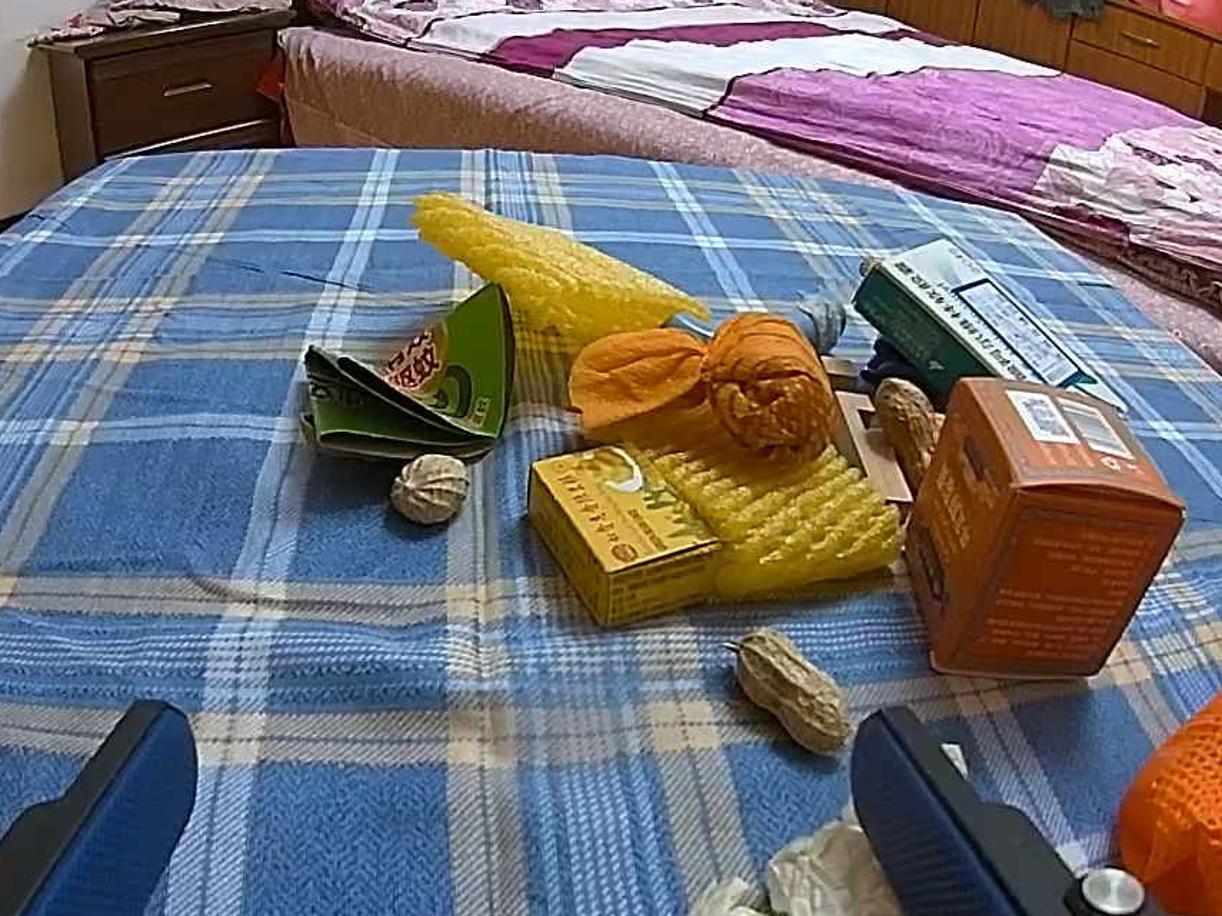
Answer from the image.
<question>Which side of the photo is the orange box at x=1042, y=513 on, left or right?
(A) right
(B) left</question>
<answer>(A) right</answer>
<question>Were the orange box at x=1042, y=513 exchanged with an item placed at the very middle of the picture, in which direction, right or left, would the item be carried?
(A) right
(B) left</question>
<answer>(A) right</answer>
